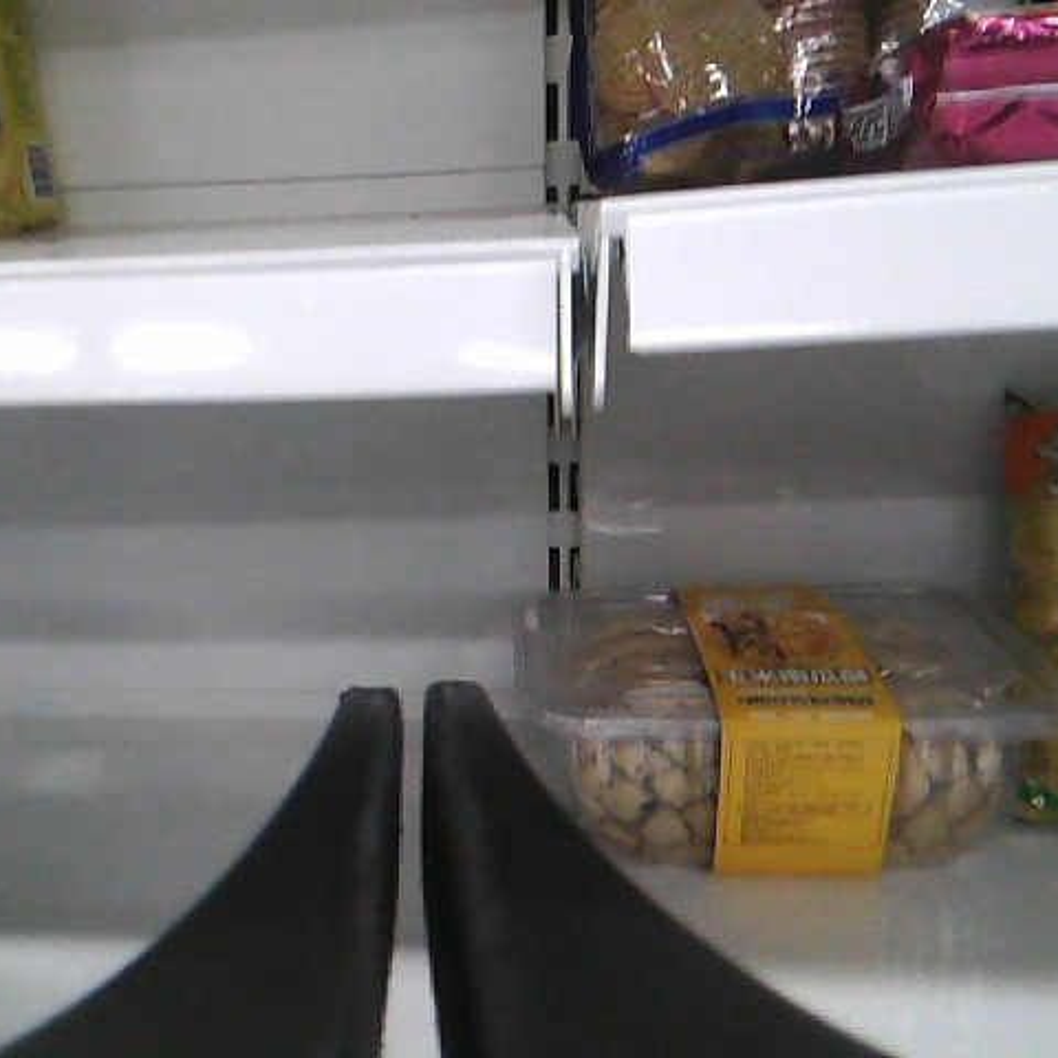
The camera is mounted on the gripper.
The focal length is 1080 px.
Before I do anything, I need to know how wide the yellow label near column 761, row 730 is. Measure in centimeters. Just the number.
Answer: 7.2
